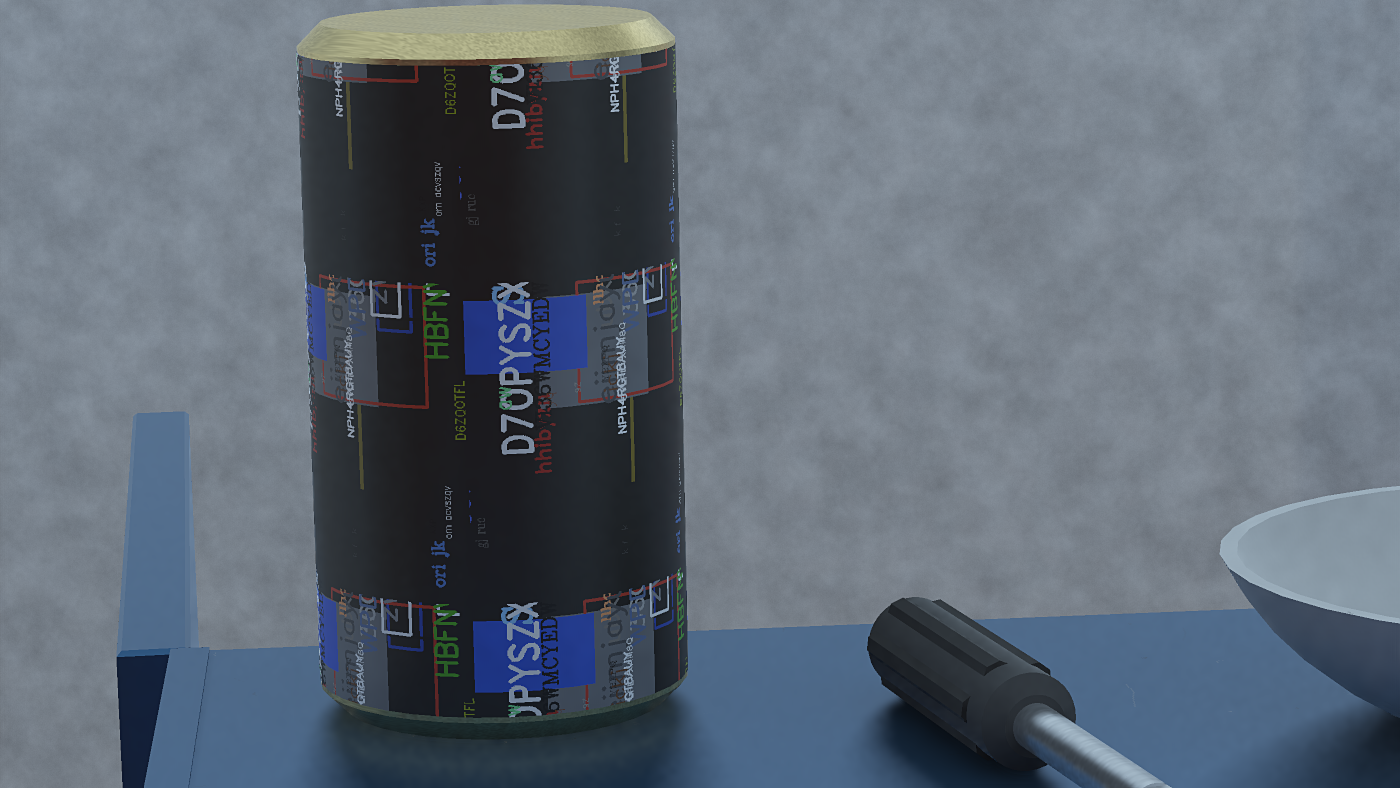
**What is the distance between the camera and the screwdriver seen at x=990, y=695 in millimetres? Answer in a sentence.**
Its depth is about 635 millimeters.

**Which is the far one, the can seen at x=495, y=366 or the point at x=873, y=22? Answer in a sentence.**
The point at x=873, y=22 lies farther out.

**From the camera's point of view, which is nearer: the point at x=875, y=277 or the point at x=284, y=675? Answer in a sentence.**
The nearer one is the point at x=284, y=675.

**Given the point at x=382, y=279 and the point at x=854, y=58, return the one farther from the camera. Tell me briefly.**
the point at x=854, y=58

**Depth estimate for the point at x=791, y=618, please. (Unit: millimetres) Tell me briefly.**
Depth: 4330 millimeters.

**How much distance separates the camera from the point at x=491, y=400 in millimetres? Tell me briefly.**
Roughly 652 millimeters.

